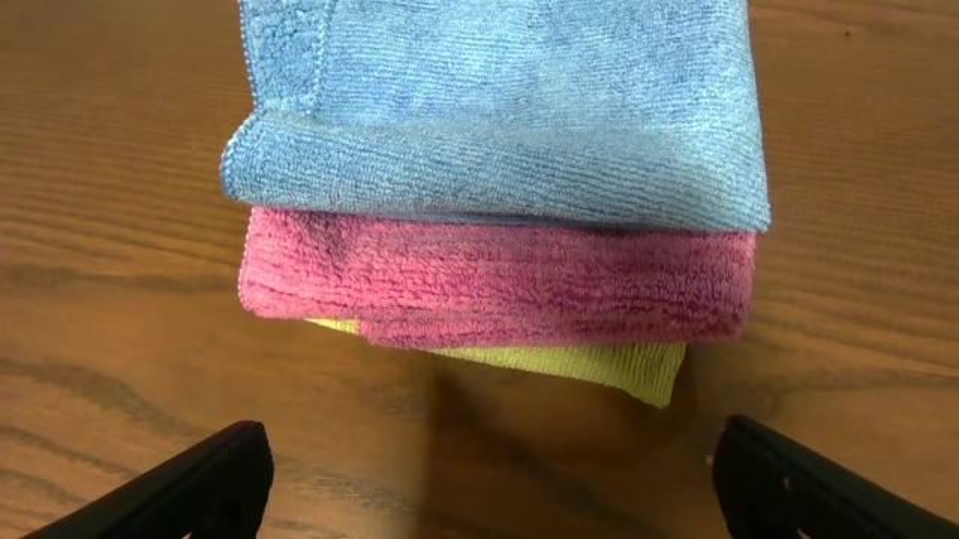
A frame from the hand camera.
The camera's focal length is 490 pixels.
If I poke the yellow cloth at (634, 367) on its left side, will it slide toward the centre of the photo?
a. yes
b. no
b. no
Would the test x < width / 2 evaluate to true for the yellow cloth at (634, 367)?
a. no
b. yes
a. no
